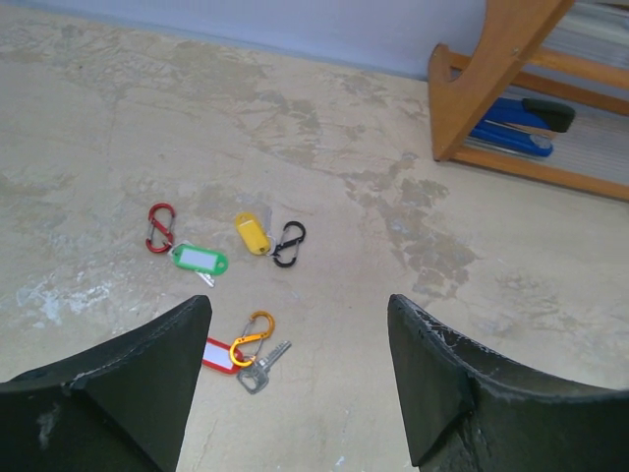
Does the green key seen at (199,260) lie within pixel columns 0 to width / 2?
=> yes
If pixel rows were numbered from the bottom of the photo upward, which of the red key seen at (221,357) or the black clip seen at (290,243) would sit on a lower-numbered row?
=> the red key
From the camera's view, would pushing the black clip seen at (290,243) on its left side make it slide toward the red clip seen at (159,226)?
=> no
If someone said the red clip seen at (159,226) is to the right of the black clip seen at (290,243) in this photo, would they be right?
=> no
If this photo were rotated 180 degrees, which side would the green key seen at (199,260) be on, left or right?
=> right
